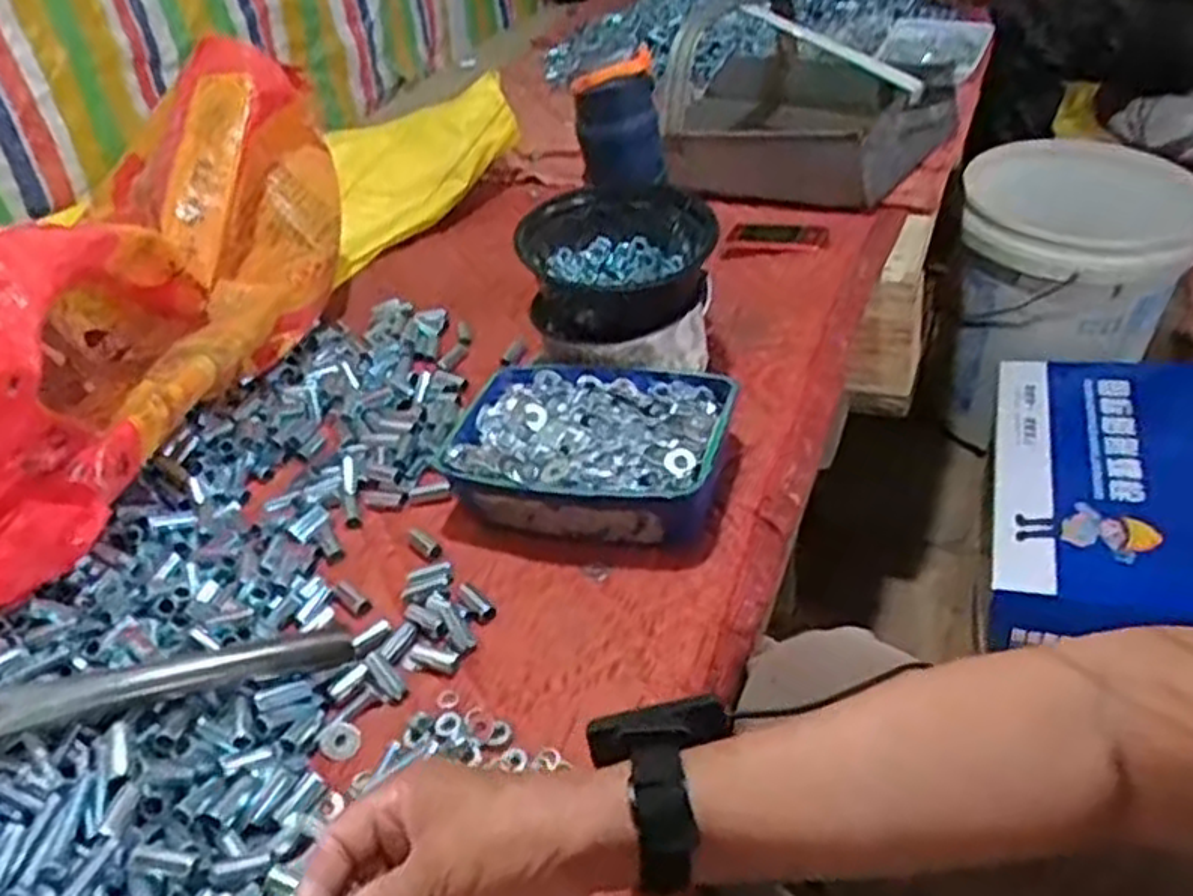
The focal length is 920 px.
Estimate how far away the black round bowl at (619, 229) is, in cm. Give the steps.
Endpoints: (514, 237), (719, 237)
Physical span ≈ 17.4 cm
Apparent span = 719 - 514 = 205 px
Distance = focal length * physical span / apparent span = 920 * 17.4 / 205 = 78.1 cm
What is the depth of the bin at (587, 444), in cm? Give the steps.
Endpoints: (441, 445), (725, 464)
Physical span ≈ 21.8 cm
Apparent span = sqrt((725 - 441)^2 + (464 - 445)^2) = 285 px
Distance = focal length * physical span / apparent span = 920 * 21.8 / 285 = 70.4 cm
